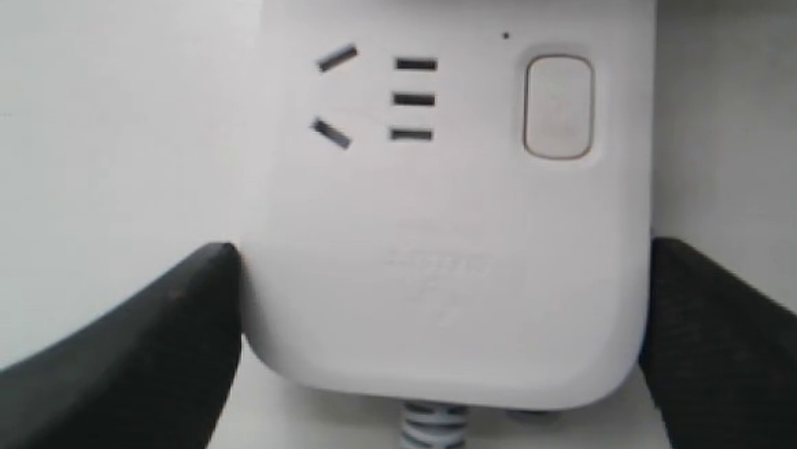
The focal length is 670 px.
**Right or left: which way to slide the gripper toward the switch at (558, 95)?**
Right, that's it.

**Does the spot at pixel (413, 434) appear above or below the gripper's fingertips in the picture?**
In the picture, the spot at pixel (413, 434) is below the gripper's fingertips.

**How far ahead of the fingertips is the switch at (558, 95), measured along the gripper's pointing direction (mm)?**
I'd say 8 mm.

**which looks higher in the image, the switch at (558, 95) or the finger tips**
In the image, the switch at (558, 95) appears higher than the finger tips.

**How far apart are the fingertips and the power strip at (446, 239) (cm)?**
Distance is 1.7 cm.

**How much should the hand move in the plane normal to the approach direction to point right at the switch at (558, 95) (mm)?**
The gripper should go 19 mm to the right and 39 mm up.

